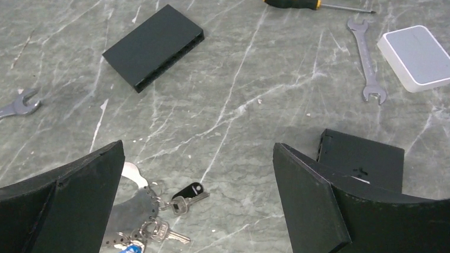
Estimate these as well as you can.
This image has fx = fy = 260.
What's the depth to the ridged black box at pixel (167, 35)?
From the lens, the ridged black box at pixel (167, 35) is about 461 millimeters away.
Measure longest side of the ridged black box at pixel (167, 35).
The maximum extent of the ridged black box at pixel (167, 35) is roughly 158 millimeters.
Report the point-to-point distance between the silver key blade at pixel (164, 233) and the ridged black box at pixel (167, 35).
The estimated distance from the ridged black box at pixel (167, 35) to the silver key blade at pixel (164, 233) is 324 millimeters.
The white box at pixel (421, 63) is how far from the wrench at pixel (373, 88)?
From the wrench at pixel (373, 88) to the white box at pixel (421, 63) it is 81 millimeters.
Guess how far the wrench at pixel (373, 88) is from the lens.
In this image, the depth of the wrench at pixel (373, 88) is roughly 395 millimeters.
